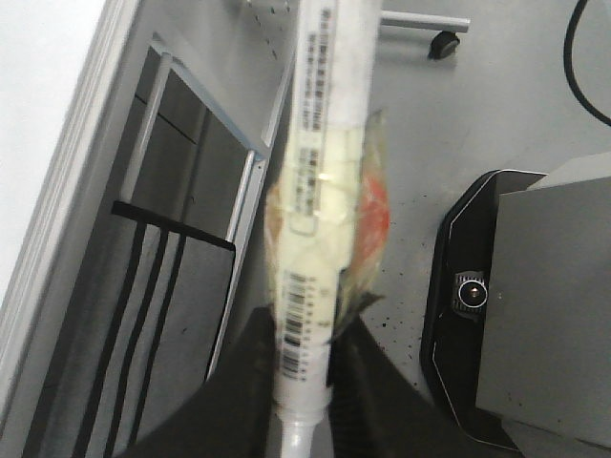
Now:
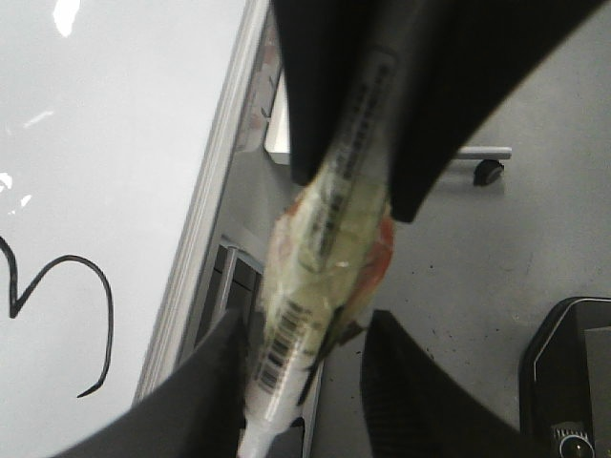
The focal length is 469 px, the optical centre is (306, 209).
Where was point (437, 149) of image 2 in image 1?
moved
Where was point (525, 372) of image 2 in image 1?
[442, 231]
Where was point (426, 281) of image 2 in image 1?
hidden
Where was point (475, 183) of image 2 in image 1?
[430, 56]
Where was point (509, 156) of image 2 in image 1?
[466, 29]
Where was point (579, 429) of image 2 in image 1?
[479, 276]
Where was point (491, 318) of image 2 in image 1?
[422, 185]
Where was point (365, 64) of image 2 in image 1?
moved
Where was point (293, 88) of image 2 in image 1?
moved
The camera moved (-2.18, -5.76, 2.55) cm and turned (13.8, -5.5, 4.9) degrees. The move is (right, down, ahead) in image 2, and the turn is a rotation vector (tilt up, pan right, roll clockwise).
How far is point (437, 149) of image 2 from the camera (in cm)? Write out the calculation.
Same point in image 1: it moved, so can't triangulate
Depth ≈ 7.9 cm
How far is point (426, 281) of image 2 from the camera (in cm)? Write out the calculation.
Same point in image 1: hidden, so can't triangulate
Depth ≈ 109.1 cm
